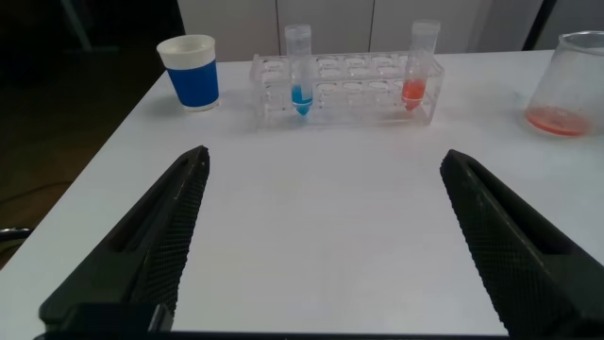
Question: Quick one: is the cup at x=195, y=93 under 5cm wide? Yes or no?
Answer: no

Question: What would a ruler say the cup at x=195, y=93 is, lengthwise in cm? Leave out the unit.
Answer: 10.8

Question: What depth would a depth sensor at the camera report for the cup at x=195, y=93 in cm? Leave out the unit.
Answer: 44.1

